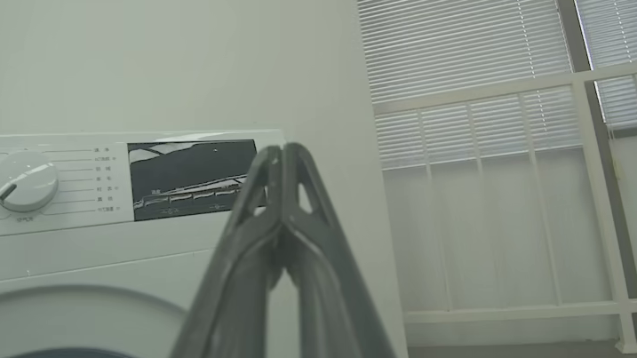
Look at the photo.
Find the control panel. Give the pixel, then the depth in centimetres.
(x=19, y=183), 39.5 centimetres
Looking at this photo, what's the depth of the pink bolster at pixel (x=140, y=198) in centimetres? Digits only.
can't see any pink bolster
Which is at a greater distance from the camera, the surface at (x=128, y=239) or the surface at (x=625, y=342)?
surface at (x=625, y=342)
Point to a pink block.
not in this picture
